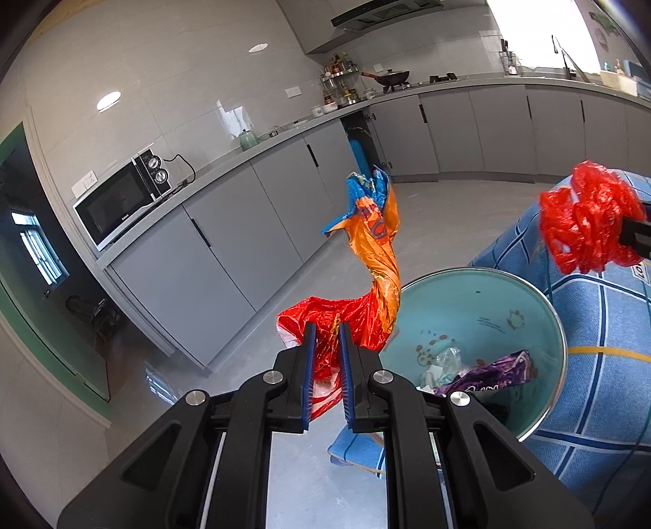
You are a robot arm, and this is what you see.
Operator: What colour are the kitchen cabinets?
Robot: The kitchen cabinets are grey.
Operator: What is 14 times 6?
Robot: 84
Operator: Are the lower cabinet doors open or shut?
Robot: Shut
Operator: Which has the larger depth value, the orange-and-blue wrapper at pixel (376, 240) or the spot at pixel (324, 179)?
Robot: spot at pixel (324, 179)
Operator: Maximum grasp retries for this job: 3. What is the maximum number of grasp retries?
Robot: 3 retries
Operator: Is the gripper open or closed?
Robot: The gripper is slightly open, with a wrapper at its jaws.
